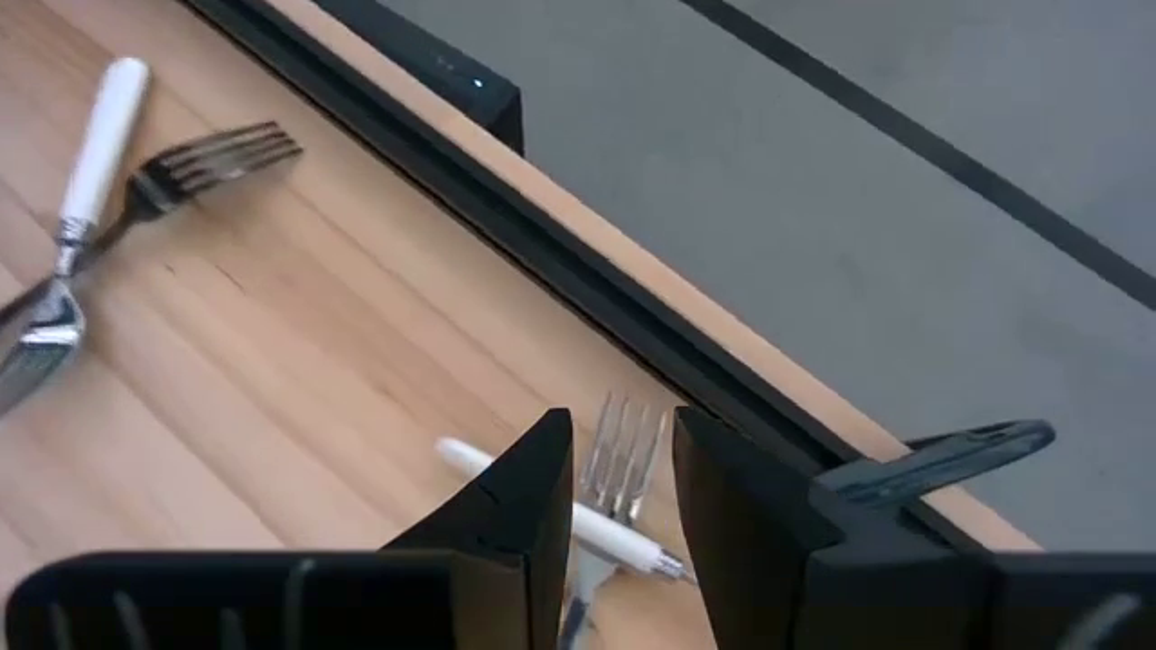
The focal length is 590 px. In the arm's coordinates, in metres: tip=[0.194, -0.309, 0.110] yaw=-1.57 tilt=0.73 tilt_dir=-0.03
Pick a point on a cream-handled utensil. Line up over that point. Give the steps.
Cream-handled utensil: pixel (624, 535)
Where the gripper would land: (592, 491)
Error right in the picture ≈ 0.010 m
Error up in the picture ≈ -0.016 m
Picture right, in the arm's axes = (cos(yaw), sin(yaw)) = (cos(-1.57), sin(-1.57)) = (0.001, -1.000)
Picture up, in the arm's axes = (-sin(yaw), cos(yaw)) = (1.000, 0.001)
Move = error right × picture right + error up × picture up = 0.010 × (0.001, -1.000) + (-0.016) × (1.000, 0.001) = (-0.016, -0.010) m
Goal = tip + move = (0.194, -0.309) + (-0.016, -0.010) = (0.178, -0.319) m
Distance to move = √((-0.016)² + (-0.010)²) = 0.019 m
Lined up before the move (within 0.02 m)? 0.019 < 0.02, so yes
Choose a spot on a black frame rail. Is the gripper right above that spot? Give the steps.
Black frame rail: pixel (596, 271)
Where the gripper would land: (592, 491)
Error right in the picture ≈ 0.001 m
Error up in the picture ≈ 0.081 m
Picture right, in the arm's axes = (cos(yaw), sin(yaw)) = (cos(-1.57), sin(-1.57)) = (0.001, -1.000)
Picture up, in the arm's axes = (-sin(yaw), cos(yaw)) = (1.000, 0.001)
Move = error right × picture right + error up × picture up = 0.001 × (0.001, -1.000) + 0.081 × (1.000, 0.001) = (0.081, -0.001) m
Goal = tip + move = (0.194, -0.309) + (0.081, -0.001) = (0.275, -0.310) m
Distance to move = √(0.081² + (-0.001)²) = 0.081 m
Lined up (within 0.02 m)? 0.081 ≥ 0.02, so no
